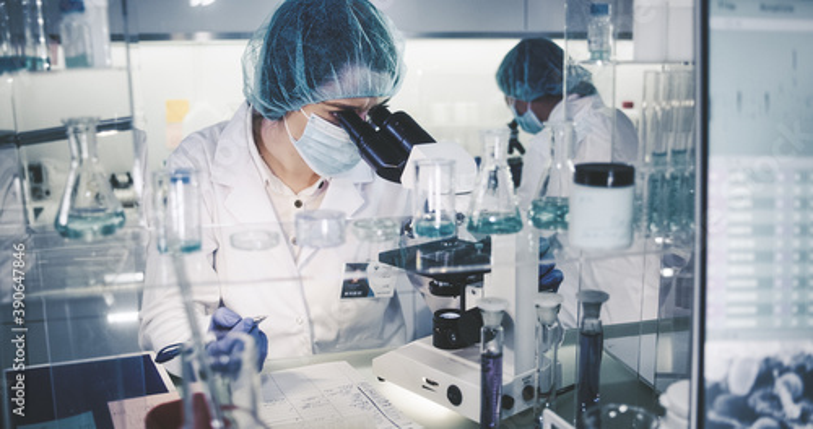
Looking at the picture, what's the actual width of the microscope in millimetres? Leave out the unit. 223
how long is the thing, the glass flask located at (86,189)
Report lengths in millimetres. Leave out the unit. 119
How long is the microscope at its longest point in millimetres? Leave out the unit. 380
